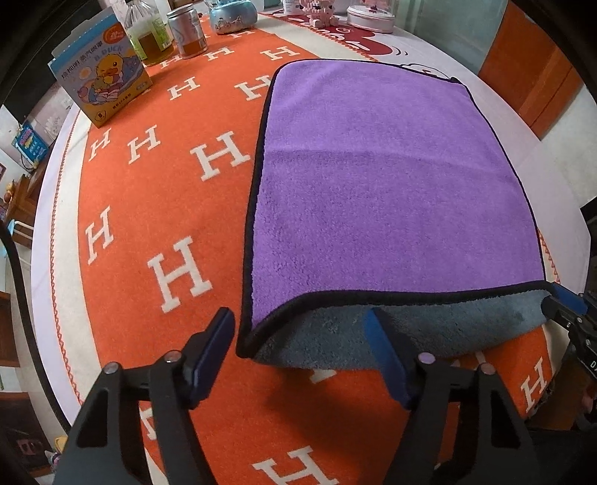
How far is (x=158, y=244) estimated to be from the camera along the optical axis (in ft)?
0.527

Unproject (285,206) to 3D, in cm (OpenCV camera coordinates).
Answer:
(-0.8, -3.2, 15.7)

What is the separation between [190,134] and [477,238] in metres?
0.283

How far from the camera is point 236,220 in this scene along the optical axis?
0.534ft

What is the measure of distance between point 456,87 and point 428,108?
0.122m

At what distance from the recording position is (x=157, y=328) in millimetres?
141

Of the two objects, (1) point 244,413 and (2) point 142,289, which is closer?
(1) point 244,413

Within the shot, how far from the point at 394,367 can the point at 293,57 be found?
35.9 centimetres

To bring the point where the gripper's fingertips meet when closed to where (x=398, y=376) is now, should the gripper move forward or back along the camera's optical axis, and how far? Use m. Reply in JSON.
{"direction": "back", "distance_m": 0.062}

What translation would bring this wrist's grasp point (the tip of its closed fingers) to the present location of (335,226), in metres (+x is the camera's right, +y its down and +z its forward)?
(0.026, -0.052, 0.021)

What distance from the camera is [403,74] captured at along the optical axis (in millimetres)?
211

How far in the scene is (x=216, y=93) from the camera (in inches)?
8.47

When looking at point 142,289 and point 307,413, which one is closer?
point 307,413

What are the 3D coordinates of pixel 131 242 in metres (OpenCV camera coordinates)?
(-0.144, -0.009, 0.163)

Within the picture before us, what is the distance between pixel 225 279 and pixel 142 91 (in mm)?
363

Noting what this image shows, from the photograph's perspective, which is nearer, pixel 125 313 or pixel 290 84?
pixel 125 313

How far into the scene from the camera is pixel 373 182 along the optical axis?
161mm

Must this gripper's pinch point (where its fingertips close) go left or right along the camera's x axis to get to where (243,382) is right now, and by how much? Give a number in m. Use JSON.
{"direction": "left", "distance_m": 0.035}

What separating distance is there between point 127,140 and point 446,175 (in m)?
0.359

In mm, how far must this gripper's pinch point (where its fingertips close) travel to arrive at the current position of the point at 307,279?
23

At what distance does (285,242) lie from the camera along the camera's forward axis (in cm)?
15.0

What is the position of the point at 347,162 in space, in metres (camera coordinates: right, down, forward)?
(0.040, -0.070, 0.167)

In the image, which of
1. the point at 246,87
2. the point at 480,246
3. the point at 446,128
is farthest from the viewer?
the point at 246,87

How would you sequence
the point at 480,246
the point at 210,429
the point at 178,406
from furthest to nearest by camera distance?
1. the point at 480,246
2. the point at 210,429
3. the point at 178,406

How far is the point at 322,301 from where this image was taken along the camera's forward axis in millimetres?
115

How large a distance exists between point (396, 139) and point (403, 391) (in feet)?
0.635

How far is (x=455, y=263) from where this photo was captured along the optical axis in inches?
5.53
